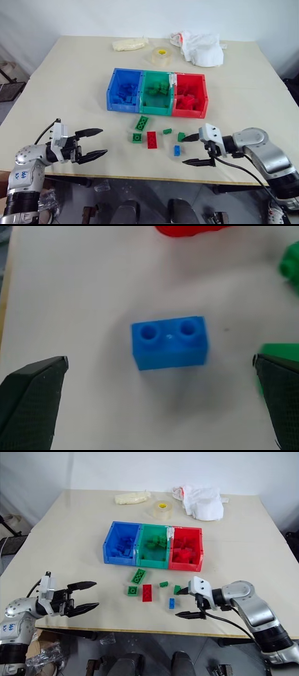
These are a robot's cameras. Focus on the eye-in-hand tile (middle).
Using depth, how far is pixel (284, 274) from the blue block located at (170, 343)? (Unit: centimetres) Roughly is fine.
It comes to 8 cm.
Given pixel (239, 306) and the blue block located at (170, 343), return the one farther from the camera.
The more distant is pixel (239, 306).
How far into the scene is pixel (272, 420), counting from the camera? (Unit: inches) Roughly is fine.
Roughly 4 in.
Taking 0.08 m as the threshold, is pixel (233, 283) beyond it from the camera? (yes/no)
Yes.
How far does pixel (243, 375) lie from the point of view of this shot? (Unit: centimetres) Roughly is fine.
It's 12 cm away.
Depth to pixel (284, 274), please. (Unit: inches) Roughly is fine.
6 in, roughly.
